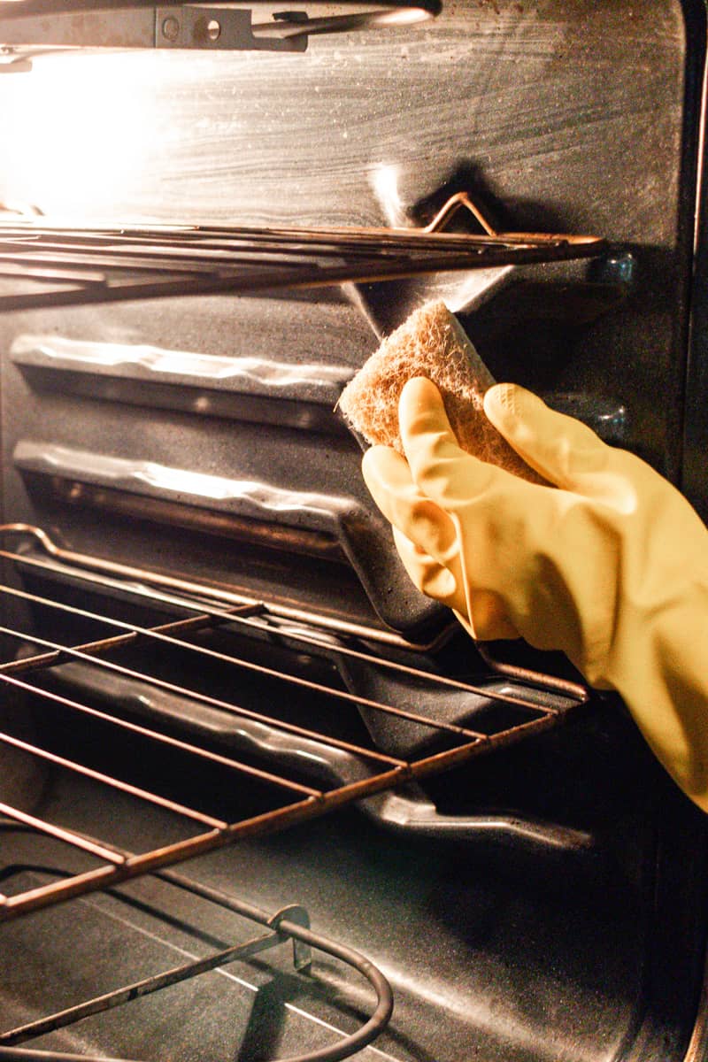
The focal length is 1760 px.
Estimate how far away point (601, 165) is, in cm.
78.2
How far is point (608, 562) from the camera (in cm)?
72.6
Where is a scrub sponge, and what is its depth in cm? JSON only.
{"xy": [448, 373], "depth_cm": 78.5}
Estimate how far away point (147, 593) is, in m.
1.031
